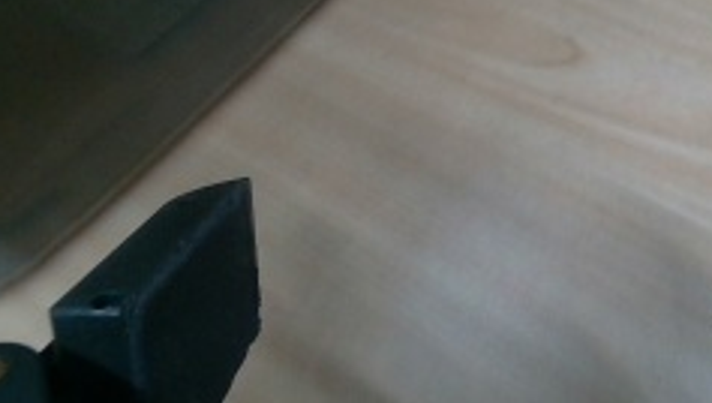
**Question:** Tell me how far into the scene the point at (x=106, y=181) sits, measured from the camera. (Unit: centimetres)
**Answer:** 14.9

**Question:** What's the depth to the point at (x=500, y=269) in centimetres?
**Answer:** 12.9

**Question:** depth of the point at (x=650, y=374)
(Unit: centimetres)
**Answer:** 11.5

